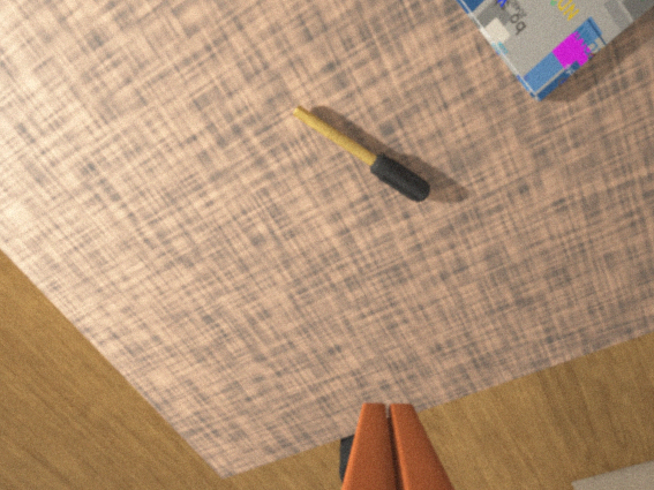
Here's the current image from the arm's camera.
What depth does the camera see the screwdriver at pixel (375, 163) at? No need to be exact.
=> 289 millimeters
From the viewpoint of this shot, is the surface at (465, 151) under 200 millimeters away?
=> No
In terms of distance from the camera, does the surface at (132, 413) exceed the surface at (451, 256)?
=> Yes
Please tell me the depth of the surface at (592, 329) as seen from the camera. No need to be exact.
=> 357 millimeters
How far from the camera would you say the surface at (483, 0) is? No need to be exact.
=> 245 millimeters
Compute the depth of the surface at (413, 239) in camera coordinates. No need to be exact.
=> 329 millimeters
